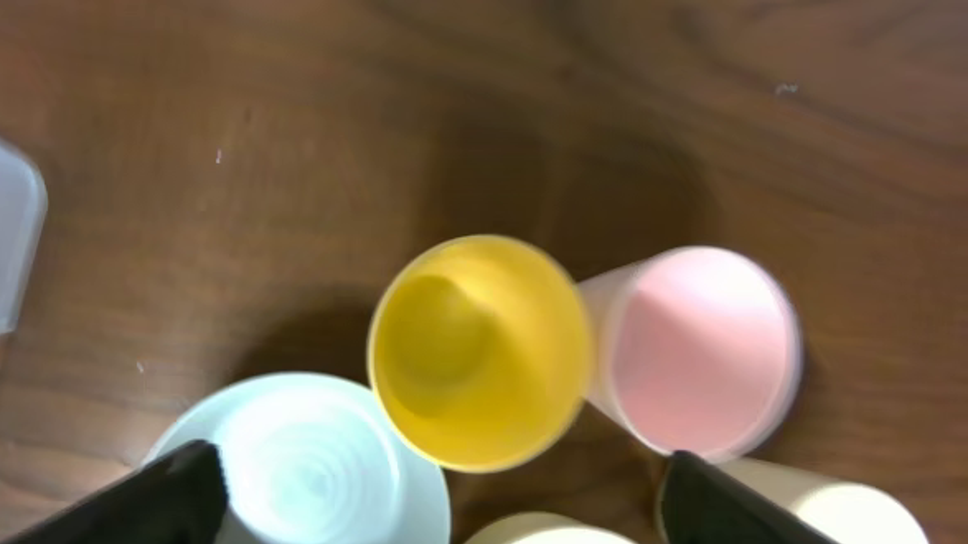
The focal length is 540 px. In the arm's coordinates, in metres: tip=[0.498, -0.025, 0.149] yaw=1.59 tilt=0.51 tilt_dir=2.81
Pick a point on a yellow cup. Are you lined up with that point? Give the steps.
Yellow cup: pixel (479, 347)
Where the gripper would land: (389, 412)
Error right in the picture ≈ 0.050 m
Error up in the picture ≈ 0.018 m
Picture right, in the arm's axes = (cos(yaw), sin(yaw)) = (cos(1.59), sin(1.59)) = (-0.019, 1.000)
Picture up, in the arm's axes = (-sin(yaw), cos(yaw)) = (-1.000, -0.019)
Move = error right · picture right + error up · picture up = 0.050 · (-0.019, 1.000) + 0.018 · (-1.000, -0.019) = (-0.019, 0.050) m
New position = tip + move = (0.498, -0.025) + (-0.019, 0.050) = (0.479, 0.025) m
Length of the move = √((-0.019)² + 0.050²) = 0.053 m
Lined up (within 0.02 m)? 0.053 ≥ 0.02, so no
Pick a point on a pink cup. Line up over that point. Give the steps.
Pink cup: pixel (691, 307)
Where the gripper would land: (389, 412)
Error right in the picture ≈ 0.120 m
Error up in the picture ≈ 0.036 m
Picture right, in the arm's axes = (cos(yaw), sin(yaw)) = (cos(1.59), sin(1.59)) = (-0.019, 1.000)
Picture up, in the arm's axes = (-sin(yaw), cos(yaw)) = (-1.000, -0.019)
Move = error right · picture right + error up · picture up = 0.120 · (-0.019, 1.000) + 0.036 · (-1.000, -0.019) = (-0.038, 0.119) m
New position = tip + move = (0.498, -0.025) + (-0.038, 0.119) = (0.460, 0.094) m
Length of the move = √((-0.038)² + 0.119²) = 0.125 m
Lined up already (within 0.02 m)? 0.125 ≥ 0.02, so no
